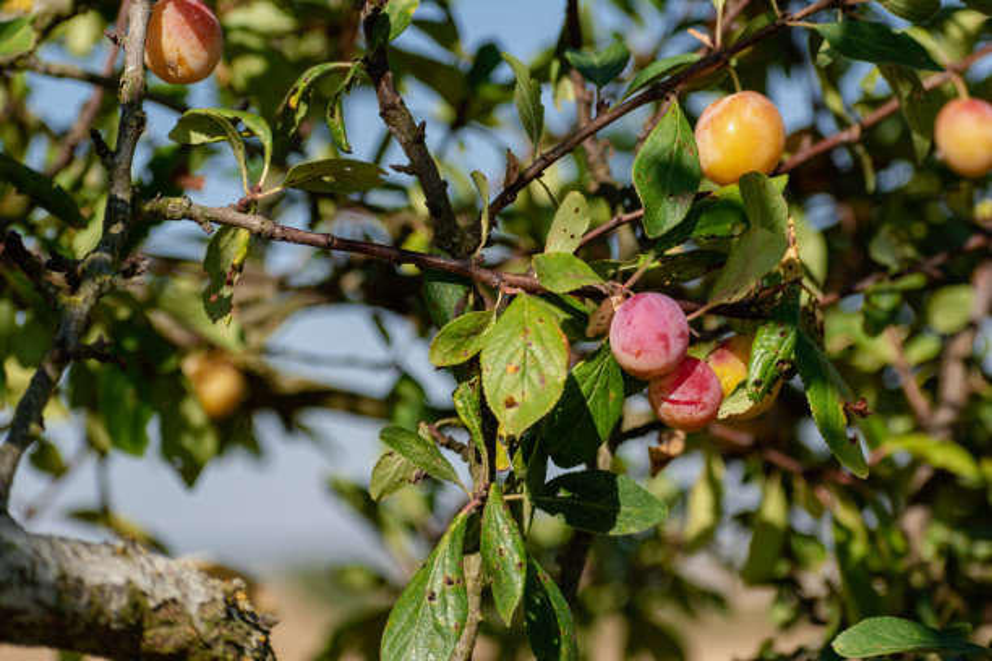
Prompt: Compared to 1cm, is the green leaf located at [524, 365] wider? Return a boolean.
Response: true

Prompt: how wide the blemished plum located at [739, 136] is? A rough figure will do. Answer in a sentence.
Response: Side to side, the width of the blemished plum located at [739, 136] is about 3cm.

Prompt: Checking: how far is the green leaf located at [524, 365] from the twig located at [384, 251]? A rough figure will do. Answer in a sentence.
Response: The straight-line distance between the green leaf located at [524, 365] and the twig located at [384, 251] is 7cm.

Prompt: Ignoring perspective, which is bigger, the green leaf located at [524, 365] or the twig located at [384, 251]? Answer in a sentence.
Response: In reality, between the green leaf located at [524, 365] and the twig located at [384, 251], the bigger object is the twig.

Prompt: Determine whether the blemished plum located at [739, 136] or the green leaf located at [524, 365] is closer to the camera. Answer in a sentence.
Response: In this photo, of the blemished plum located at [739, 136] and the green leaf located at [524, 365], the one closer to the camera is the green leaf.

